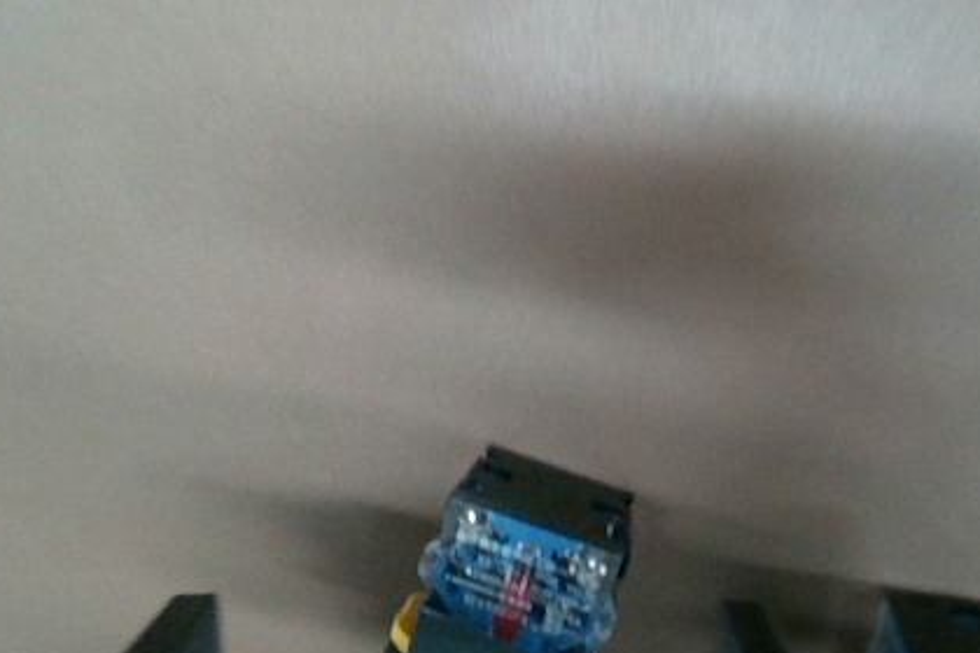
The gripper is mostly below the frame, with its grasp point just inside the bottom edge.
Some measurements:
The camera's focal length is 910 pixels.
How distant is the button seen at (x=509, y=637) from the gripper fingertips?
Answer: Approx. 0.7 centimeters
